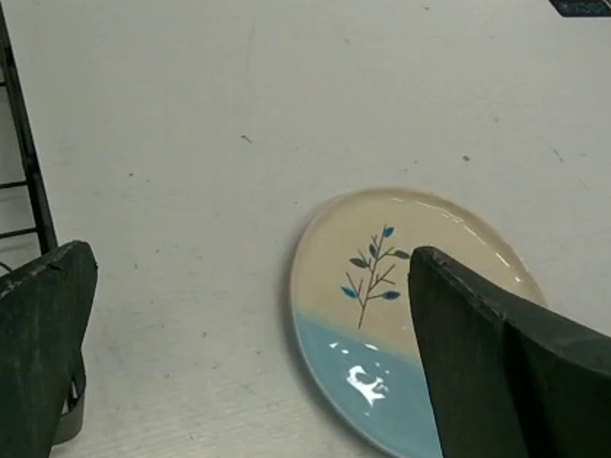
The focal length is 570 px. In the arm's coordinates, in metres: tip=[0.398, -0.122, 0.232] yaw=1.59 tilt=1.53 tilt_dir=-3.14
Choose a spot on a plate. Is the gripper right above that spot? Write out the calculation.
Plate: pixel (353, 320)
Going straight down, the gripper lands at: (145, 447)
Offset right in the image ~ 0.128 m
Offset up in the image ~ 0.089 m
Image right, in the arm's axes = (cos(yaw), sin(yaw)) = (cos(1.59), sin(1.59)) = (-0.019, 1.000)
Image up, in the arm's axes = (-sin(yaw), cos(yaw)) = (-1.000, -0.019)
Move = offset right * image right + offset up * image up = 0.128 * (-0.019, 1.000) + 0.089 * (-1.000, -0.019) = (-0.091, 0.126) m
Target = tip + move = (0.398, -0.122) + (-0.091, 0.126) = (0.307, 0.004) m
Distance to move = sqrt((-0.091)**2 + 0.126**2) = 0.155 m
Lined up (within 0.02 m)? 0.155 >= 0.02, so no
